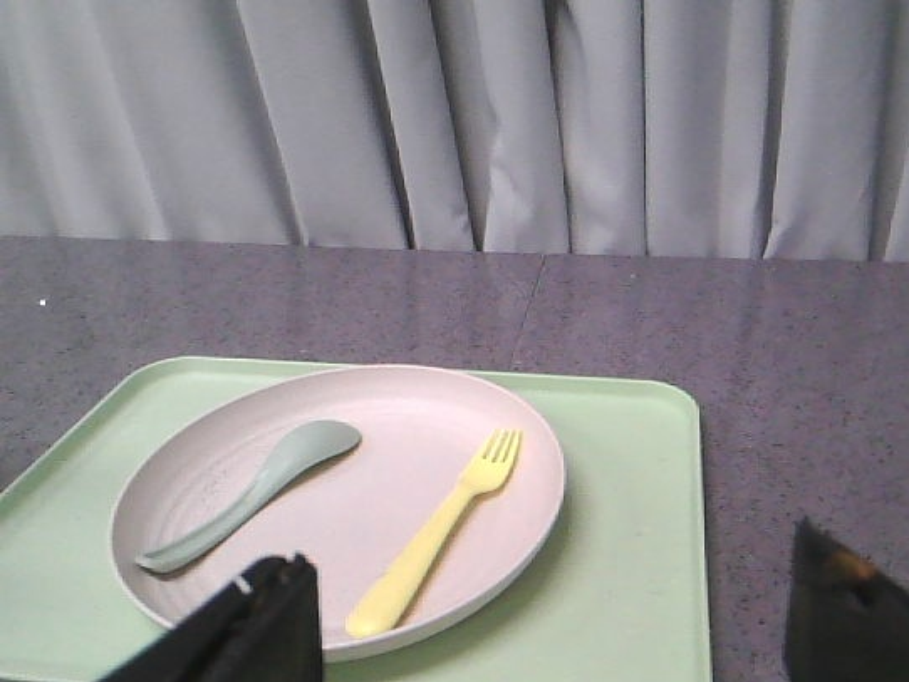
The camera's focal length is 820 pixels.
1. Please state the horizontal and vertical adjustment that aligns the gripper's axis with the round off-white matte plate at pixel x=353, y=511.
101 mm left, then 150 mm down
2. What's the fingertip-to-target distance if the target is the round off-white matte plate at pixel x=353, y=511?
344 mm
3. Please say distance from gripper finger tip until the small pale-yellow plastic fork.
345 mm
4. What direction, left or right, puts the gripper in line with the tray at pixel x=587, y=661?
Right
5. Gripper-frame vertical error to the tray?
168 mm down
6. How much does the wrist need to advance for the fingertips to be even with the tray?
196 mm
